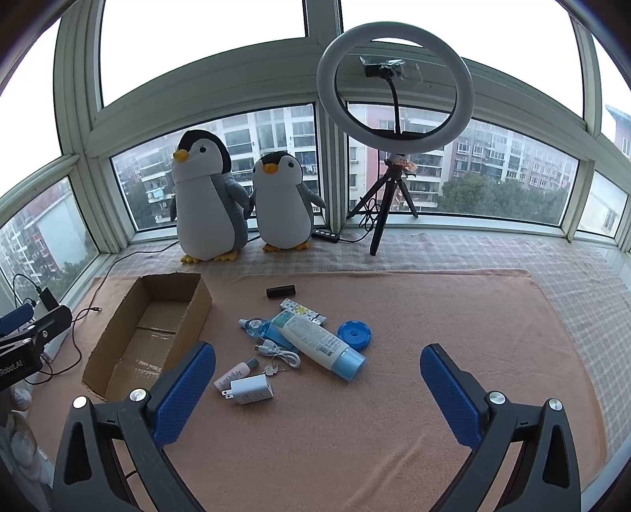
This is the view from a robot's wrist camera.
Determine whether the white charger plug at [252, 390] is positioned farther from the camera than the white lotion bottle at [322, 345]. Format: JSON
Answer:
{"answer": false}
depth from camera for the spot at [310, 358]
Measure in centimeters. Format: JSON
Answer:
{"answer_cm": 33.3}
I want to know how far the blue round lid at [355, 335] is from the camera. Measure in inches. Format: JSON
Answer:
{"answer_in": 13.5}
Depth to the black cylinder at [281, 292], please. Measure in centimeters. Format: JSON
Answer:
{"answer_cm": 42.7}
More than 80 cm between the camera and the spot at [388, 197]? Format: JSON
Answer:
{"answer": false}
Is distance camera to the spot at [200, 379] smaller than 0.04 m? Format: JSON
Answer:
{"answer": false}
